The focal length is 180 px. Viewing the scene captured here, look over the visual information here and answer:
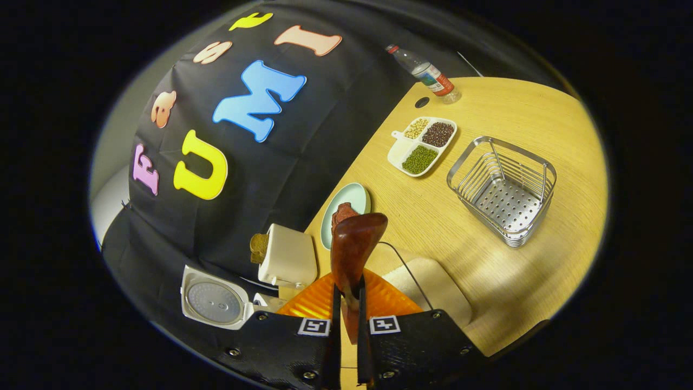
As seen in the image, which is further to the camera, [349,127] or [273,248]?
[349,127]

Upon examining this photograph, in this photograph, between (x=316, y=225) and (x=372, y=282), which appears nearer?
(x=372, y=282)

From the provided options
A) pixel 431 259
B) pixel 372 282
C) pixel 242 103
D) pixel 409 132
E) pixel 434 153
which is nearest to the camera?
pixel 372 282

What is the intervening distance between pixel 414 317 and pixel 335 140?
2.260 feet

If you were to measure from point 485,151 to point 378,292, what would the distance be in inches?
11.10

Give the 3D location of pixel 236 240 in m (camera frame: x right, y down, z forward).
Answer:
(-0.605, 0.262, 0.773)

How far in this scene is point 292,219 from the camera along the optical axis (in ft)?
2.64

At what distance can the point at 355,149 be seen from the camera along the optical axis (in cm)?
69.4

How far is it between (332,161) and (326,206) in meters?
0.22

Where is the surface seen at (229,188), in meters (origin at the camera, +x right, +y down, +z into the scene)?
(-0.547, -0.050, 0.663)

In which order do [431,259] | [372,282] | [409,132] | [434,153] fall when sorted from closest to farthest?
[372,282]
[431,259]
[434,153]
[409,132]

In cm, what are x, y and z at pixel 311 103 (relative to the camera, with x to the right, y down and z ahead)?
(-14.4, -41.5, 56.5)

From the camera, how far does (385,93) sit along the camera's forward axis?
0.58 metres

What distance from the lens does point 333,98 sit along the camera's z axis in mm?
568

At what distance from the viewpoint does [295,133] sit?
61.8 centimetres

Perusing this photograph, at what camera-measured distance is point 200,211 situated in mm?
656

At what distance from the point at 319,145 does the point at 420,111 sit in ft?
1.36

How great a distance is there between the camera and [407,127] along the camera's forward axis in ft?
1.35

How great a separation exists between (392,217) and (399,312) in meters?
0.27

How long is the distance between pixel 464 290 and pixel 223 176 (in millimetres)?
889

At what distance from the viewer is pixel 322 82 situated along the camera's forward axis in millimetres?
526

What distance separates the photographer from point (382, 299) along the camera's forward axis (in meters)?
0.09

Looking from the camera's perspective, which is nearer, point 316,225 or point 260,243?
point 260,243
